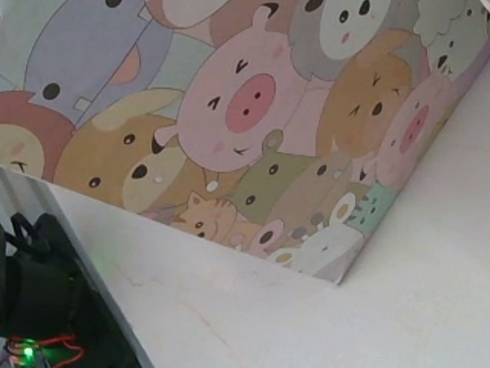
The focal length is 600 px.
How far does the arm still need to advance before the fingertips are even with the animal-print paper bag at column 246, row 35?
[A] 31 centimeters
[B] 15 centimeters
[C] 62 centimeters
[B]
